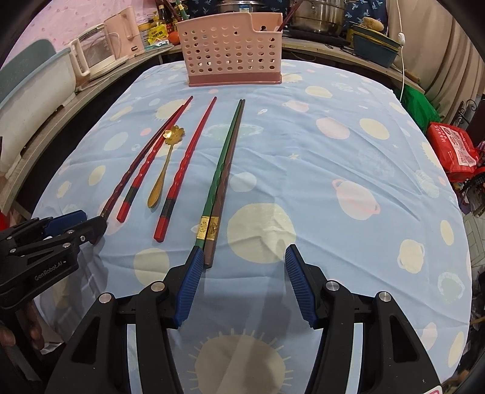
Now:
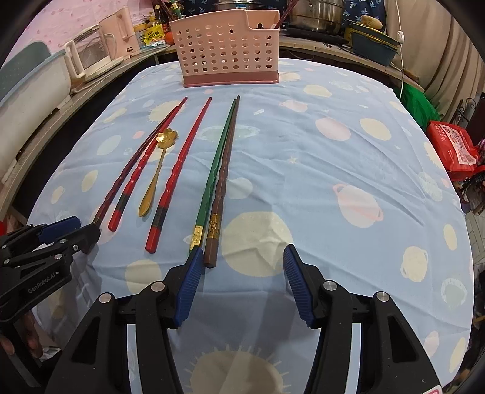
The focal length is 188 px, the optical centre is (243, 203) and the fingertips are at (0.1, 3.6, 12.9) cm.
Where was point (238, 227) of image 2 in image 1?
[243, 218]
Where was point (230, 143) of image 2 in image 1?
[235, 141]
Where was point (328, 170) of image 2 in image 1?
[328, 167]
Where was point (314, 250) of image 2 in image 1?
[314, 239]
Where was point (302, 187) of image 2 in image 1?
[303, 181]
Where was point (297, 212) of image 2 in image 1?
[298, 204]
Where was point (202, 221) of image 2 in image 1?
[208, 212]
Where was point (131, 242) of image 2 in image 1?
[139, 232]
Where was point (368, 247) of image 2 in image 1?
[366, 238]
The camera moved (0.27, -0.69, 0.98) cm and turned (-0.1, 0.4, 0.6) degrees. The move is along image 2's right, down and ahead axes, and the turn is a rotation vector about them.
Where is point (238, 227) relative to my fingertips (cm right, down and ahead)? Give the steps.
In image 1: (243, 218)
Lens distortion: small
Corrected for the turn = (243, 218) rotated by (0.1, -0.4, -0.6) degrees = (242, 218)
Disparity in y = 218 - 227 = -9 px, too small to triangulate
Depth ~ 14.1 cm
Right of the camera = (x - centre x) * depth / focal length = (238 - 243) * 14.1 / 188 = -0.4 cm
Down from the camera = (y - centre y) * depth / focal length = (227 - 203) * 14.1 / 188 = 1.8 cm
From the fingertips = (right, down, depth) - fingertips = (-0.4, 1.8, 14.1) - (0.1, 3.6, 12.9) = (-0.5, -1.8, 1.2) cm
If I closed now, would that point be between the fingertips? no
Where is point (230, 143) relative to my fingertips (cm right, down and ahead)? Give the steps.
In image 1: (235, 141)
Lens distortion: small
Corrected for the turn = (235, 141) rotated by (0.1, -0.4, -0.6) degrees = (233, 141)
Disparity in x = 233 - 230 = 3 px, too small to triangulate
Depth ~ 19.3 cm
Right of the camera ~ -1.4 cm
Down from the camera ~ -6.4 cm
From the fingertips = (right, down, depth) - fingertips = (-1.4, -6.4, 19.3) - (0.1, 3.6, 12.9) = (-1.5, -10.0, 6.4) cm
If I closed now, would that point be between the fingertips? no
